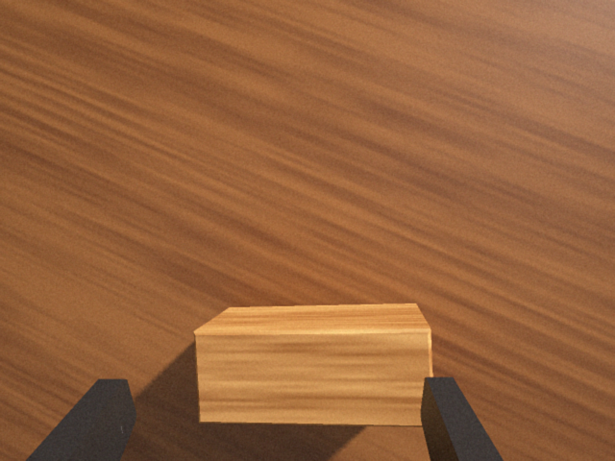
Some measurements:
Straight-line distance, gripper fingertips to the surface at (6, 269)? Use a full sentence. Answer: From the end effector fingertips to the surface at (6, 269) it is 12.2 cm.
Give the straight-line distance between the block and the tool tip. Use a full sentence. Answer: The block sits 1.7 cm from the gripper's fingertips.
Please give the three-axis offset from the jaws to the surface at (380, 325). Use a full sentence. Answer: Reaching the surface at (380, 325) means the fingers travel 2.5 cm to the right, 0.4 cm up and 2.0 cm forward.
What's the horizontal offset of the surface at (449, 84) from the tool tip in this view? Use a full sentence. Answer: The side offset from the fingertips to the surface at (449, 84) works out to 4.9 cm to the right.
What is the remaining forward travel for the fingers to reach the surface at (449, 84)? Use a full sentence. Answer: In the pointing direction, the distance still to close between the jaws and the surface at (449, 84) is 6.9 cm.
